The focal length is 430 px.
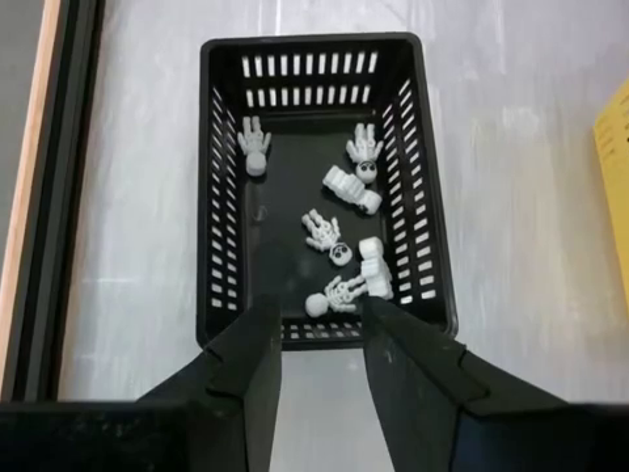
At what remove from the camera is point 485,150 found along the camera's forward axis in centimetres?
26.7

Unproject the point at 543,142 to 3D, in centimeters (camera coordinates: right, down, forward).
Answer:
(14.0, -5.8, 27.0)

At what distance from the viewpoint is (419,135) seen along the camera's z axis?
0.21 m

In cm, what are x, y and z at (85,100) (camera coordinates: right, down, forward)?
(-14.7, -8.7, 26.2)

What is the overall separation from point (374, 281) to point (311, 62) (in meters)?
0.12

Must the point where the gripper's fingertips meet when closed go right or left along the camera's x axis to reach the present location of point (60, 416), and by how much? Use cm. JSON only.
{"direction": "left", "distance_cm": 2.3}

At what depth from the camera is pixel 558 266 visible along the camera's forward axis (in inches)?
9.91

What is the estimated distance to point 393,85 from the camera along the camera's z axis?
24.0 centimetres

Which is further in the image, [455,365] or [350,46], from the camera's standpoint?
[350,46]

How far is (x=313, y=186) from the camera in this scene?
25.3 centimetres

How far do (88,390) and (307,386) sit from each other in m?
0.12

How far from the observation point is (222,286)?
206 mm

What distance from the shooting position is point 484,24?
29.0 centimetres

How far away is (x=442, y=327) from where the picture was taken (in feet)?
0.62

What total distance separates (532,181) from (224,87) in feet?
0.62

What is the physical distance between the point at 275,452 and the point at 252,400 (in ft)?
0.60

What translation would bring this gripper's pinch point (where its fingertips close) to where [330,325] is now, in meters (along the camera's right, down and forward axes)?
(0.006, 0.027, 0.114)

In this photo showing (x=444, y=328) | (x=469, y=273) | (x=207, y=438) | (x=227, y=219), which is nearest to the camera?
(x=207, y=438)

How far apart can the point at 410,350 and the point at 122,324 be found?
203mm

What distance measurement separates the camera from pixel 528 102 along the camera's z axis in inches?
10.89

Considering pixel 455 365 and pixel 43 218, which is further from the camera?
pixel 43 218

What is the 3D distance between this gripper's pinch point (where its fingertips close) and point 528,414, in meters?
0.07

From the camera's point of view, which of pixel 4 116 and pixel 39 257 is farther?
pixel 4 116

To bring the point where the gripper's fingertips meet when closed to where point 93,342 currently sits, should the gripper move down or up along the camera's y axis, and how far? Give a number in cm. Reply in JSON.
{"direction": "down", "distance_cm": 4.0}

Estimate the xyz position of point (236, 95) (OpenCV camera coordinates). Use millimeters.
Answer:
(-45, -81, 242)

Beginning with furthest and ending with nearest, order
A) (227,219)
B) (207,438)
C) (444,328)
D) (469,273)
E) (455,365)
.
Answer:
(469,273) → (227,219) → (444,328) → (455,365) → (207,438)

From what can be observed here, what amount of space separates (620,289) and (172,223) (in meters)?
0.26
